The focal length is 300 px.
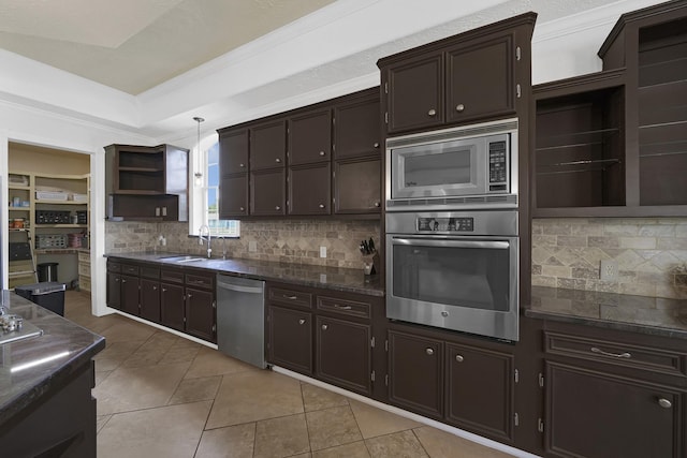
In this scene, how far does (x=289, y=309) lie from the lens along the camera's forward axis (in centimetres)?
257

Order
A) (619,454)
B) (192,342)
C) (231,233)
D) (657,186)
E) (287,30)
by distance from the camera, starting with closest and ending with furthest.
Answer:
(619,454)
(657,186)
(287,30)
(192,342)
(231,233)

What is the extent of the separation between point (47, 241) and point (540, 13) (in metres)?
8.43

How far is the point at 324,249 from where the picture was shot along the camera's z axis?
10.5ft

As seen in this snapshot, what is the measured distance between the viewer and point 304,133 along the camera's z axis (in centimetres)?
293

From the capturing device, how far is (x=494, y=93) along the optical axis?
70.0 inches

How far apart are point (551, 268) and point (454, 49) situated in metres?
1.63

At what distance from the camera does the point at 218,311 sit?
120 inches

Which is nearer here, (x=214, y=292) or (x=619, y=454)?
(x=619, y=454)

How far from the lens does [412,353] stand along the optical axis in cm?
201

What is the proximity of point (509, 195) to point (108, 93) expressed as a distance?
4986mm

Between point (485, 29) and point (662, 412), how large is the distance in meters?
2.17

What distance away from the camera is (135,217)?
4535 millimetres

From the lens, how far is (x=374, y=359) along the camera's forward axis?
2.17 meters

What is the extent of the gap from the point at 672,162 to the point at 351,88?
2.45 metres

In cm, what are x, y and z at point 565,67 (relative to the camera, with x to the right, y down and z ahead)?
(158, -116, 214)

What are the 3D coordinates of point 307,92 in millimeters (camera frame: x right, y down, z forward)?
(-387, -1466, 3230)

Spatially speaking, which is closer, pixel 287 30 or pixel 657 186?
pixel 657 186

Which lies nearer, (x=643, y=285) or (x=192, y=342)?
(x=643, y=285)

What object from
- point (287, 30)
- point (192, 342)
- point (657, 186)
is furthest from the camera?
point (192, 342)

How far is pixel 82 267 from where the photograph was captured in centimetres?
577

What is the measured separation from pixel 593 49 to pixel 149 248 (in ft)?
19.6

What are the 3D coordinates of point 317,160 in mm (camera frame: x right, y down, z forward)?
(-250, -652, 2854)
